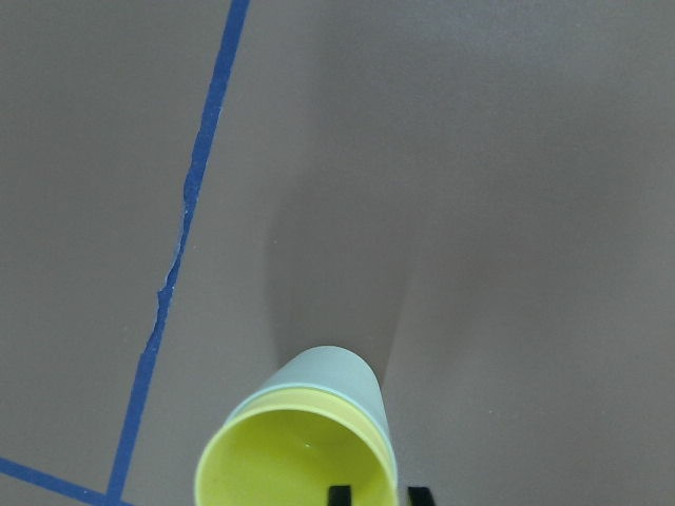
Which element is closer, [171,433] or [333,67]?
[333,67]

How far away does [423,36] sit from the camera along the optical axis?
260mm

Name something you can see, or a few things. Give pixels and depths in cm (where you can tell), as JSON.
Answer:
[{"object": "green cup", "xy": [332, 374], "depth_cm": 22.2}, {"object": "yellow cup", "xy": [295, 454]}]

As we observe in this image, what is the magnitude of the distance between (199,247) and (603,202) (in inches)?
8.94

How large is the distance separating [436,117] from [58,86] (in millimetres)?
218

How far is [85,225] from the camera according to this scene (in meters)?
0.291

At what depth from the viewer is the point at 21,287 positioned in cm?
30.0

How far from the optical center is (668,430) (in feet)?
0.898

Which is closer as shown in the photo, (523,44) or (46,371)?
(523,44)

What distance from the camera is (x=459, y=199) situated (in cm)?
26.9

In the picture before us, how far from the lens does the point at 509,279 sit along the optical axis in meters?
0.272

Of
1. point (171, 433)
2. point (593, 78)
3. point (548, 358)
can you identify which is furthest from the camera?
point (171, 433)

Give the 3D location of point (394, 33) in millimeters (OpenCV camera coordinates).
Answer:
(31, -117, 261)

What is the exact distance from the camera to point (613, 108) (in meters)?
0.256

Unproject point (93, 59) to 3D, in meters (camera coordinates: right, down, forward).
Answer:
(-0.140, -0.110, 0.278)

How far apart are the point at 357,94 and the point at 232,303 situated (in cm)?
13.9

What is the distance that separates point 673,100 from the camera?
0.253m

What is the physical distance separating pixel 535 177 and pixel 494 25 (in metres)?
0.083
